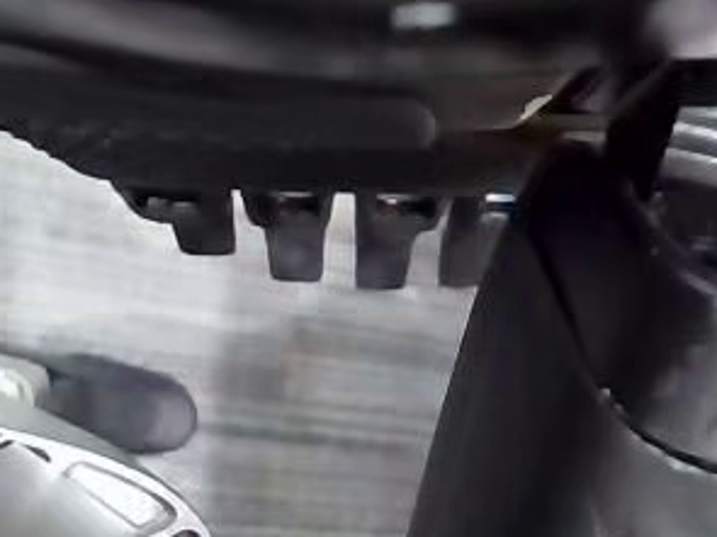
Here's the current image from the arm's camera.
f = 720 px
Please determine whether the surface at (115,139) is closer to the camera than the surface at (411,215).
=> Yes.
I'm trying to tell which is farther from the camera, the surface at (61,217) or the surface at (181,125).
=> The surface at (61,217).
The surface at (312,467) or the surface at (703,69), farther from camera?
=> The surface at (312,467).
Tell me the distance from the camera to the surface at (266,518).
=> Approx. 592 millimetres.
